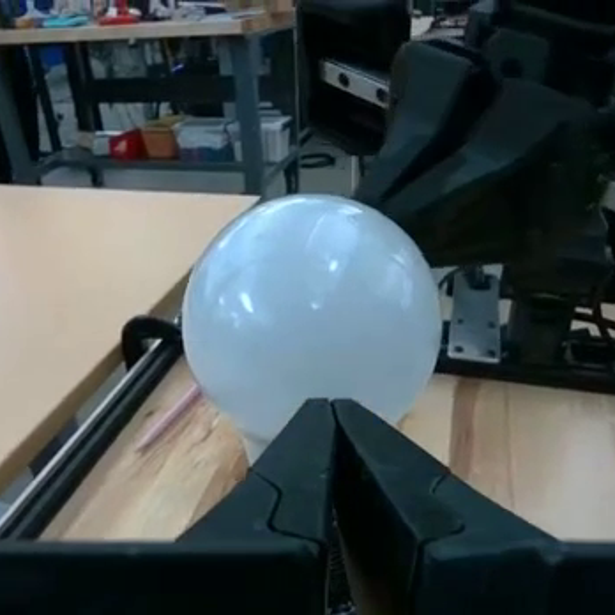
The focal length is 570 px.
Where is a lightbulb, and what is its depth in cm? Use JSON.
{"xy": [311, 297], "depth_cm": 14.1}
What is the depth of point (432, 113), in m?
0.190
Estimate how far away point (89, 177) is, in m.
2.657
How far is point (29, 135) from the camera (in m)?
2.447
